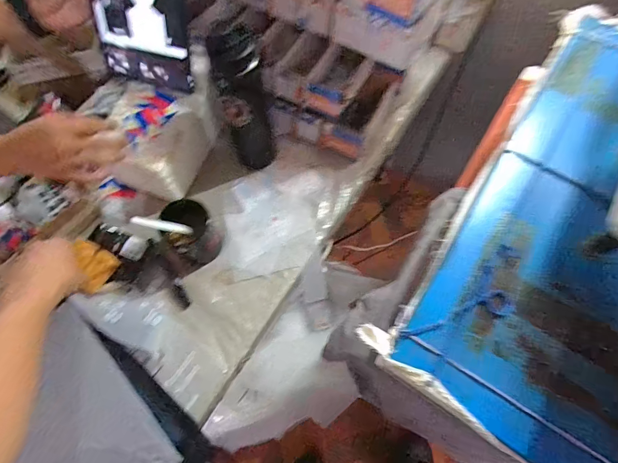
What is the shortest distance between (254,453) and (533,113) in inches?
48.37

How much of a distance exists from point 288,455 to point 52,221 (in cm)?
102.7

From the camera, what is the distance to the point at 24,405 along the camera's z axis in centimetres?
34.3

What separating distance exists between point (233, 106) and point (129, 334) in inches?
15.83

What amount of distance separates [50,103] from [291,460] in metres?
1.21

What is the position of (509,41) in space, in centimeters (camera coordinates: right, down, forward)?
(50.0, -47.4, 89.4)

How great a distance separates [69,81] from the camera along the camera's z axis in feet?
2.77

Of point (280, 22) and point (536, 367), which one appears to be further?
point (280, 22)

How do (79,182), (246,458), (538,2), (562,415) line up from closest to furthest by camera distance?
(562,415) < (79,182) < (538,2) < (246,458)

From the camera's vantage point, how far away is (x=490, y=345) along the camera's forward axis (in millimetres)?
357

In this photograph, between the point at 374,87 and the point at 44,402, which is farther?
the point at 374,87

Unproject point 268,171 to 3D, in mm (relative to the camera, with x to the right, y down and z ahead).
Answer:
(-83, -121, 727)

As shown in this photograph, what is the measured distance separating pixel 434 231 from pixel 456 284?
127 millimetres

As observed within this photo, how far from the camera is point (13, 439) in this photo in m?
0.32

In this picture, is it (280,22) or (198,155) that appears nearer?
(280,22)

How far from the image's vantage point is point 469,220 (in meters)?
0.43

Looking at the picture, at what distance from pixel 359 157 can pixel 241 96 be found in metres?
0.28

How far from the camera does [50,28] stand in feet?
2.00

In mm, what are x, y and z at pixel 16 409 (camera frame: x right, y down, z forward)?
(-269, 164, 330)

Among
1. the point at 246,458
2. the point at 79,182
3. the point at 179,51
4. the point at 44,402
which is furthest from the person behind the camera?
the point at 246,458

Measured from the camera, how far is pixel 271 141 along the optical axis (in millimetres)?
714

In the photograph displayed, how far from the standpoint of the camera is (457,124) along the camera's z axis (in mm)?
1053

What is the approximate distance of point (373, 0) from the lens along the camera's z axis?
522 mm
